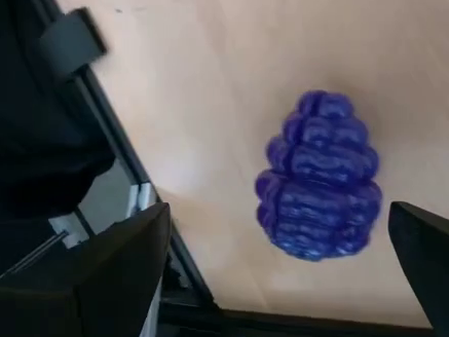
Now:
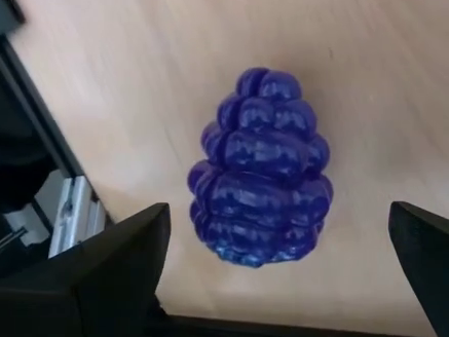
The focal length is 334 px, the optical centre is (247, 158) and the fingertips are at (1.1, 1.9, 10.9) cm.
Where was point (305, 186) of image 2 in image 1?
[359, 191]
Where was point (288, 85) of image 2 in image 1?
[343, 106]
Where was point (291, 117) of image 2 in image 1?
[347, 133]
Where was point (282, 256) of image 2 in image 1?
[339, 251]
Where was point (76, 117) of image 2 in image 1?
[144, 128]
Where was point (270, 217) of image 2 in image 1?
[331, 217]
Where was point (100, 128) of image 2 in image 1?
[166, 140]
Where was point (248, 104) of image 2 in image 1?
[310, 122]
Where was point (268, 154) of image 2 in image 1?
[328, 165]
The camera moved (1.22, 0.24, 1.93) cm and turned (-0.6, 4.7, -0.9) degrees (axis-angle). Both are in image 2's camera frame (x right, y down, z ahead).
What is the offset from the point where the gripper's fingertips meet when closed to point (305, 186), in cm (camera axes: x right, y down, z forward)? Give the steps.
Match in image 1: (359, 191)
Lens distortion: small
Corrected for the turn = (359, 191) rotated by (0.6, -4.7, 0.9) degrees = (329, 188)
Shift in x = 329 − 305 = 24 px
Pixels from centre = 329 − 247 = 82 px
Depth = (focal length × move right − pixels from centre × move ahead) / shift = (334 × 1.22 − 82 × 1.93) / 24 = (407.48 − 158.26) / 24 = 249.22 / 24 = 10.4 cm
Right of the camera = (x − centre x) × depth / focal length = (305 − 247) × 10.4 / 334 = 1.8 cm
Down from the camera = (y − centre y) × depth / focal length = (186 − 158) × 10.4 / 334 = 0.9 cm
From the fingertips = (right, down, depth) − fingertips = (1.8, 0.9, 10.4) − (1.1, 1.9, 10.9) = (0.7, -1.0, -0.5) cm
Would closing now pinch that exact spot? maybe
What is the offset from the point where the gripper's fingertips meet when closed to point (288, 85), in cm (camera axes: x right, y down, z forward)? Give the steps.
Match in image 1: (343, 106)
Lens distortion: small
Corrected for the turn = (343, 106) rotated by (0.6, -4.7, 0.9) degrees = (315, 105)
Shift in x = 315 − 288 = 27 px
Pixels from centre = 315 − 247 = 68 px
Depth = (focal length × move right − pixels from centre × move ahead) / shift = (334 × 1.22 − 68 × 1.93) / 27 = (407.48 − 131.24) / 27 = 276.24 / 27 = 10.2 cm
Right of the camera = (x − centre x) × depth / focal length = (288 − 247) × 10.2 / 334 = 1.3 cm
Down from the camera = (y − centre y) × depth / focal length = (85 − 158) × 10.2 / 334 = -2.2 cm
From the fingertips = (right, down, depth) − fingertips = (1.3, -2.2, 10.2) − (1.1, 1.9, 10.9) = (0.2, -4.1, -0.7) cm
Would closing now pinch that exact spot? no
